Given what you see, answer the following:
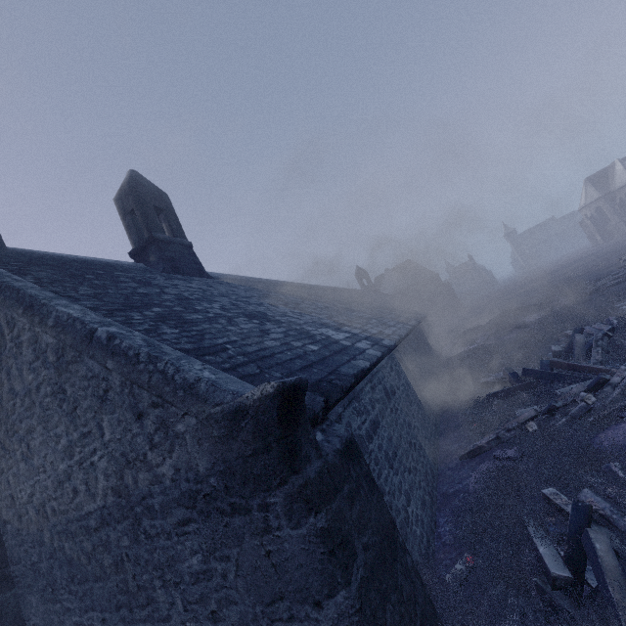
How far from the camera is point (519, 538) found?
154 inches

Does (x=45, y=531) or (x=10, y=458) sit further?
(x=10, y=458)

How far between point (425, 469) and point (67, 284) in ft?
25.2

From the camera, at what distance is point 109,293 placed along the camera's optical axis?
581 cm

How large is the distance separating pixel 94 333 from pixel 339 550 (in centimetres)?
318

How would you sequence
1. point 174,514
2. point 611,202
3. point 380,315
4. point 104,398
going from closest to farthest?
1. point 174,514
2. point 104,398
3. point 380,315
4. point 611,202

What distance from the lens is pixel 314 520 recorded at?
2314 mm

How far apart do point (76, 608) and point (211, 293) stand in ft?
20.8

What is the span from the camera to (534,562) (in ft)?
11.2

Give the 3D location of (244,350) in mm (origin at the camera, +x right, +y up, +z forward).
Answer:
(-1026, -560, 4656)

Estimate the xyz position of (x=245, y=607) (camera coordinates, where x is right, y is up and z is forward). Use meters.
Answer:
(-0.55, -2.44, 2.59)

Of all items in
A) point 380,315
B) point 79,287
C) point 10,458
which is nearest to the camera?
point 10,458

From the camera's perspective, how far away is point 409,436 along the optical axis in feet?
20.7

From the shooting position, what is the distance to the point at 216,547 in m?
2.71

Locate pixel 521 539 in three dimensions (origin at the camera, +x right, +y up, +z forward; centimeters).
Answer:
(259, -280, 388)

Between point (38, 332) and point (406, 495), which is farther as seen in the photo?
point (406, 495)

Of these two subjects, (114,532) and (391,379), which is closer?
(114,532)

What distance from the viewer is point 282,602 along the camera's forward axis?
241 cm

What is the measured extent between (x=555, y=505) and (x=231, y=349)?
15.3 ft

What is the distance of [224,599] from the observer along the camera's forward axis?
8.87ft

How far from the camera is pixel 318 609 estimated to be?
7.42ft

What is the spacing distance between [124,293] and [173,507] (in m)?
4.55

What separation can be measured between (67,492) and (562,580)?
540cm
